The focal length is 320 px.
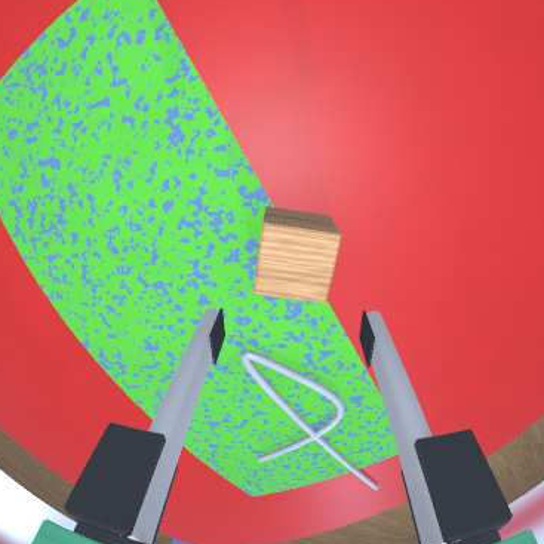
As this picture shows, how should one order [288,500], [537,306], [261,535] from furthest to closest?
[261,535] → [288,500] → [537,306]

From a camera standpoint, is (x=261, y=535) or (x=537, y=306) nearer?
(x=537, y=306)

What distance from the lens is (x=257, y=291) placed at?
0.563 ft

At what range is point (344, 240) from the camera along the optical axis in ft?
0.662

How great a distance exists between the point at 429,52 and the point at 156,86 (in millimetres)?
177

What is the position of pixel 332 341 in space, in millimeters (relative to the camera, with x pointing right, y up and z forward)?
(46, -54, 235)

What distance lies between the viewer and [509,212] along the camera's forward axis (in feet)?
0.622

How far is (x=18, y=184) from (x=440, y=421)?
0.457m

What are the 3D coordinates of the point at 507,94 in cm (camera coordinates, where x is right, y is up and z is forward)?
(16.8, 12.1, 15.3)

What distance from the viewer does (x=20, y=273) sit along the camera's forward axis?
22.2 cm

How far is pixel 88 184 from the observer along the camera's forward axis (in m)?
0.189

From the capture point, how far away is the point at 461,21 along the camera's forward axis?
13.4 centimetres

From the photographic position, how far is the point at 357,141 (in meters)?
0.175

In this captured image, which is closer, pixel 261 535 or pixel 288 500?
pixel 288 500

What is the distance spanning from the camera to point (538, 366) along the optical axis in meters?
0.260

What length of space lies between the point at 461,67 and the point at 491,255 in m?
0.143

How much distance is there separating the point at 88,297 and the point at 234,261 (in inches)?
5.08

